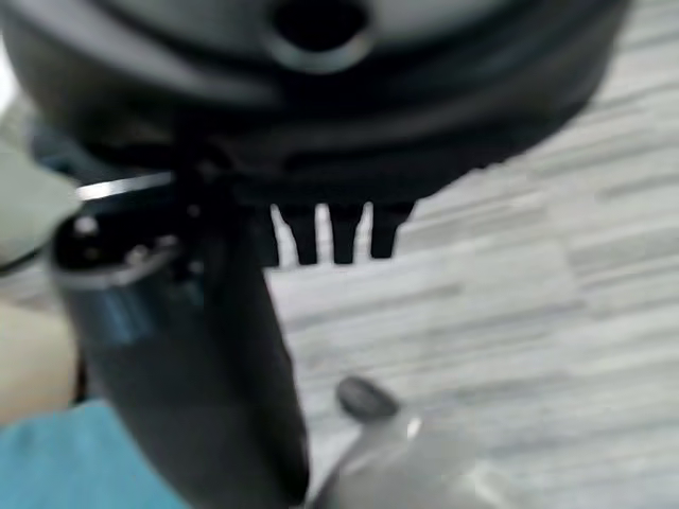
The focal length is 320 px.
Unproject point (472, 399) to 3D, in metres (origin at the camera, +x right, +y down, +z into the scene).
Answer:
(0.228, 0.226, 0.547)

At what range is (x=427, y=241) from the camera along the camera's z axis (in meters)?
0.65

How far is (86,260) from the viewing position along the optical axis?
63 millimetres

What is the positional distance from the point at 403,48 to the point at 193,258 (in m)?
0.05

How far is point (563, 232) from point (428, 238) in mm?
241

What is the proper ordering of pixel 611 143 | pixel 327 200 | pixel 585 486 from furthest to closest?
pixel 611 143 → pixel 585 486 → pixel 327 200

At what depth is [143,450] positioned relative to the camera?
7.8 centimetres

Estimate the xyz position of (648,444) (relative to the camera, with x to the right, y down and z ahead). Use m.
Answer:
(0.466, 0.268, 0.474)

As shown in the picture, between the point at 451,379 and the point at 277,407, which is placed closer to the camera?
the point at 277,407

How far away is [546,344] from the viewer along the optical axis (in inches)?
21.48

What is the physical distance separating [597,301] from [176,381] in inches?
26.66

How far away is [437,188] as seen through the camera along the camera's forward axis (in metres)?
0.07

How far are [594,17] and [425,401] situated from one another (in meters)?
0.60

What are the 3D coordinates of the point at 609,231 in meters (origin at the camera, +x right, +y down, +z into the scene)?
(0.486, -0.062, 0.575)

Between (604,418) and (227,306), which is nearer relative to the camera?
(227,306)

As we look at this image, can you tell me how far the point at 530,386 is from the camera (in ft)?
1.75

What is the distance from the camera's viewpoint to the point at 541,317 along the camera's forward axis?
22.02 inches

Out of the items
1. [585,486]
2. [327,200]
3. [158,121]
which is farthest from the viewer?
[585,486]

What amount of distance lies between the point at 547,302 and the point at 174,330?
64.3 cm

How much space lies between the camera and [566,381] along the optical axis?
524mm

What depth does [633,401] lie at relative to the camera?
0.49m

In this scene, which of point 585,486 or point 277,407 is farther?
point 585,486

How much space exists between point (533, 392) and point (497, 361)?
0.228 ft
